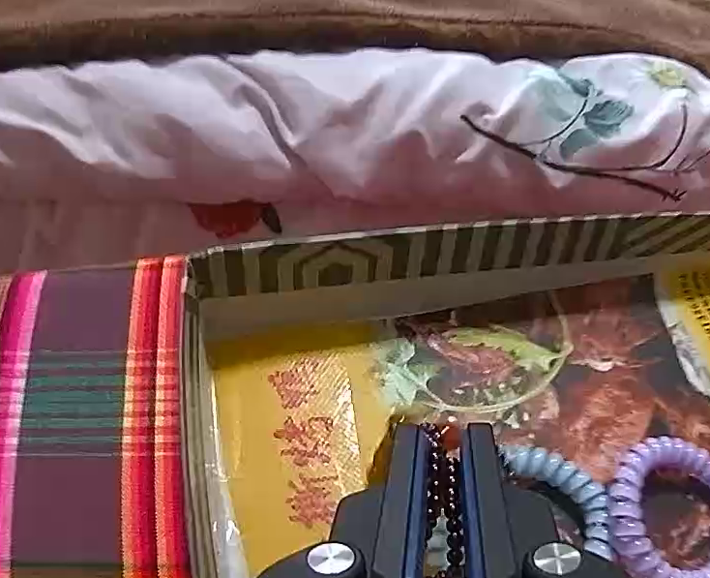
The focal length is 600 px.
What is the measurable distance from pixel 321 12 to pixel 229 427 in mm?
345

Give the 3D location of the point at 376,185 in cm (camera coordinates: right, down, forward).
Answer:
(1.3, -6.7, 38.5)

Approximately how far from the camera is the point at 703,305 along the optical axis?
8.29 inches

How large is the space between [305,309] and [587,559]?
128 millimetres

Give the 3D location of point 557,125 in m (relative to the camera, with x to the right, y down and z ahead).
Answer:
(0.141, -0.117, 0.393)

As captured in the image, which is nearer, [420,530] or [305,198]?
[420,530]

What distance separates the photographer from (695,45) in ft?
1.70

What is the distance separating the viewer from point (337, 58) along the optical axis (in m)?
0.39

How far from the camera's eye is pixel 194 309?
16.8cm

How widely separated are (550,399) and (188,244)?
29.4 centimetres

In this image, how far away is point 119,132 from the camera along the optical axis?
1.160ft

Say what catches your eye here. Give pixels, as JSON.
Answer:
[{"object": "dark bead bracelet", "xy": [445, 507]}]

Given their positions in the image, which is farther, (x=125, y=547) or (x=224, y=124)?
(x=224, y=124)

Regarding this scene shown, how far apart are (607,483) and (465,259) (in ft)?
0.28

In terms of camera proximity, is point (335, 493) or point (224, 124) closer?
point (335, 493)

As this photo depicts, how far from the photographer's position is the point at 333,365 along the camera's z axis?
186mm

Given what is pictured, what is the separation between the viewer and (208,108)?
0.37 metres

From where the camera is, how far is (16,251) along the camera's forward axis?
0.37 metres
